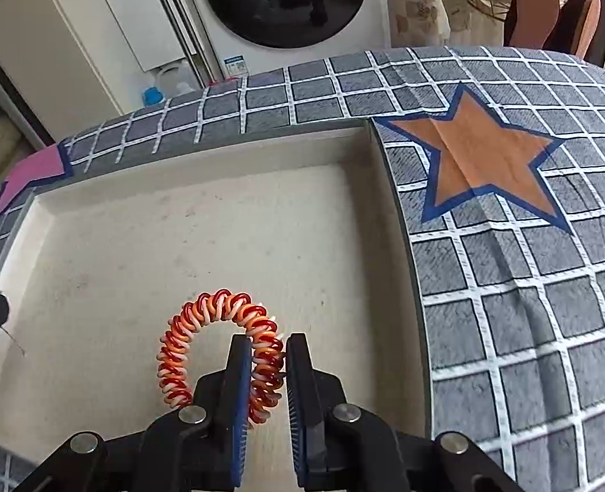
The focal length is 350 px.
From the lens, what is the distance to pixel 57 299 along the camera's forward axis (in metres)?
0.213

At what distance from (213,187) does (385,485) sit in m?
0.224

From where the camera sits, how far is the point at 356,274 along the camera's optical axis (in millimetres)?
190

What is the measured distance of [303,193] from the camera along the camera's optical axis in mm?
227

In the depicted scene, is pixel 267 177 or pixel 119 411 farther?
pixel 267 177

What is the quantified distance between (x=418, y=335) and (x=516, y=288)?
3.08 inches

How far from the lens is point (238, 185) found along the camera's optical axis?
0.241m

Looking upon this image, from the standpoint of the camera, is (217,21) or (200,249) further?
(217,21)

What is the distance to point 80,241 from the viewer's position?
9.54 inches

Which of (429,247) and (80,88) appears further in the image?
(80,88)

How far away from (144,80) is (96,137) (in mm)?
946

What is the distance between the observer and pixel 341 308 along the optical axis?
18.0 centimetres

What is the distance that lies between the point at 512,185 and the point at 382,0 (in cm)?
105.2

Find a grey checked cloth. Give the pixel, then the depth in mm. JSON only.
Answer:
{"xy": [533, 324], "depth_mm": 154}

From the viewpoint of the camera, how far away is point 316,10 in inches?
36.85

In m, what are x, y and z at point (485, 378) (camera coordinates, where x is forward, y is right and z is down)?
(0.146, 0.090, 0.062)

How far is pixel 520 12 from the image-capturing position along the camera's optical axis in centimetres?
49.4

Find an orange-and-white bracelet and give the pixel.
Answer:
[212,324]

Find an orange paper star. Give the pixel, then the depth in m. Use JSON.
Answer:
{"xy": [477, 152], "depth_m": 0.226}

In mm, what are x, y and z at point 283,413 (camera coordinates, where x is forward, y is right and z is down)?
(153, -8, 78)
